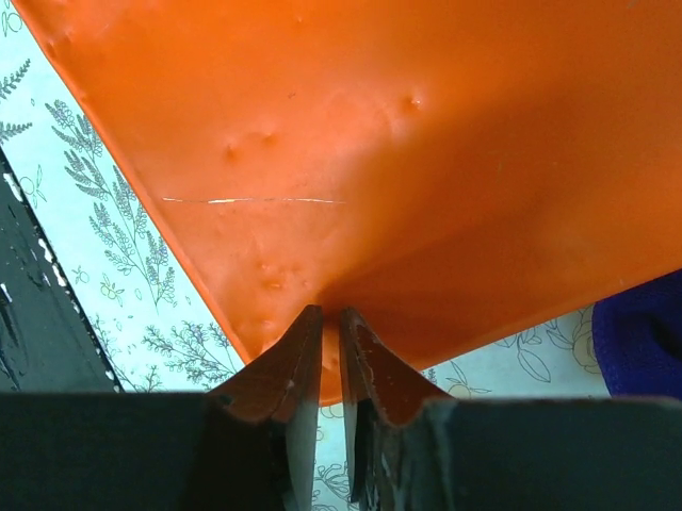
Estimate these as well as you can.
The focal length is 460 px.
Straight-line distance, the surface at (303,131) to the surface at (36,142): 158 millimetres.
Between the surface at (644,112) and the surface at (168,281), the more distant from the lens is the surface at (168,281).
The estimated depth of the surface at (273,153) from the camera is 136 millimetres.
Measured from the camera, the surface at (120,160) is 141 millimetres away.
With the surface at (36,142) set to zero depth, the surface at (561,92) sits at -94 millimetres.
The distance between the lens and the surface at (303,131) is 134 millimetres.
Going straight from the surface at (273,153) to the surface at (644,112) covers 100 millimetres.
